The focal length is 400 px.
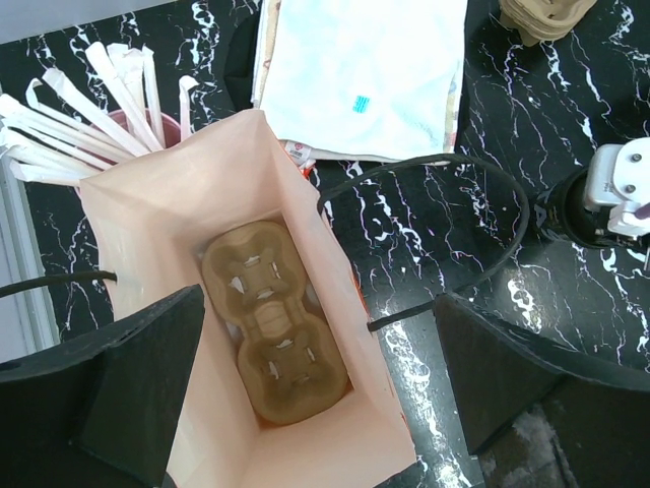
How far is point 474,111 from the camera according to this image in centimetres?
52.9

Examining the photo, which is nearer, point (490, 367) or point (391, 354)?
point (490, 367)

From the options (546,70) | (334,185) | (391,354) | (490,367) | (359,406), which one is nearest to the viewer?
(490,367)

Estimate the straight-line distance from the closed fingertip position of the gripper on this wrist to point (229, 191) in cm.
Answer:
21.1

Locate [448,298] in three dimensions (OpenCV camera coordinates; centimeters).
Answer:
(4.3, 1.8, 13.9)

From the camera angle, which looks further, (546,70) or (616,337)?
(546,70)

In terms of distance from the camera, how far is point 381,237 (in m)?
0.492

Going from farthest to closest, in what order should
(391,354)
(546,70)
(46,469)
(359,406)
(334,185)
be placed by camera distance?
(546,70) → (334,185) → (391,354) → (359,406) → (46,469)

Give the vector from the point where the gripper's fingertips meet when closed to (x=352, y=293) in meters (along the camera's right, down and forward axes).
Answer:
(0.017, 0.006, 0.071)

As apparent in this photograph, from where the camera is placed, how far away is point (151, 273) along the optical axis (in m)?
0.280

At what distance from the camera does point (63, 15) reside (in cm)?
50.5

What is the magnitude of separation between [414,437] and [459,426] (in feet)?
0.178

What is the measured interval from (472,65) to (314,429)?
19.72 inches

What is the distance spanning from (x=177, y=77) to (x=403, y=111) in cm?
29.8

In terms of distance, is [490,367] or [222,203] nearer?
[490,367]

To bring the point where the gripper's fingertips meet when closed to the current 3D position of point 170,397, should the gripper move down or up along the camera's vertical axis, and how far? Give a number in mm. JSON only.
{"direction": "down", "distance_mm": 25}

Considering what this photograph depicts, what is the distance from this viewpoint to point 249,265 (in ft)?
1.497

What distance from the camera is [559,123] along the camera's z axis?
53.2cm

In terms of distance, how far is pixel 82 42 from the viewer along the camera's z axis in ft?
1.700

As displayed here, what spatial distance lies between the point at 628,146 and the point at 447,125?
25.7cm

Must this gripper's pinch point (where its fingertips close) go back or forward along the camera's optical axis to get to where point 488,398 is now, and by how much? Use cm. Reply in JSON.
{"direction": "back", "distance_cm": 4.6}

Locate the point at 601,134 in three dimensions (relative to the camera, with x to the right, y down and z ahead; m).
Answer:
(0.374, -0.153, 0.532)

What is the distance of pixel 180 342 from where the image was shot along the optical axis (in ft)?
0.404

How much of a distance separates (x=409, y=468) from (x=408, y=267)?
22.9 centimetres

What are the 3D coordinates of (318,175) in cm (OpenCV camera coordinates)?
(-1.0, -9.1, 50.2)

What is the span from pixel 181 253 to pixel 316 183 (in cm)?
19.2

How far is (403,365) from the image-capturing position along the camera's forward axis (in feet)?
1.529
